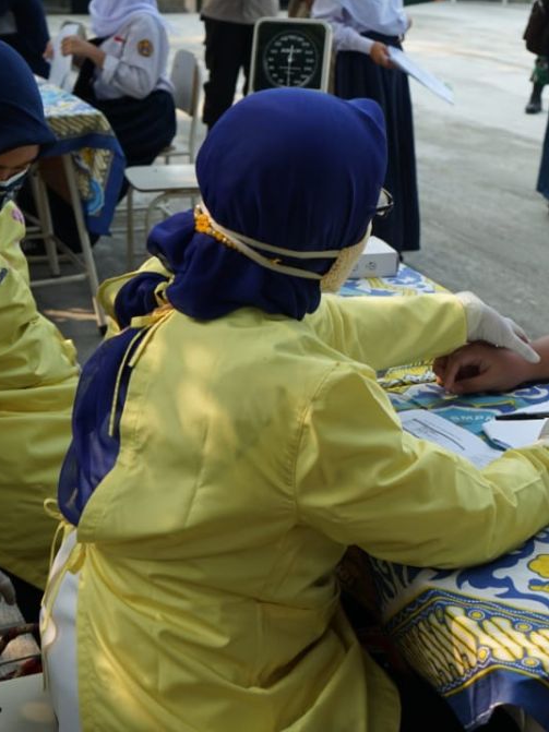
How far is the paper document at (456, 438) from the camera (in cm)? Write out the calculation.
Opposite edges: (398, 412), (494, 459)
Physical size ≈ 16.2 cm
Size in pixels = sqrt((494 - 398)^2 + (459 - 412)^2) = 107 px
Focal length ≈ 1190 px
Depth = focal length * physical size / size in pixels = 1190 * 16.2 / 107 = 180.2 cm
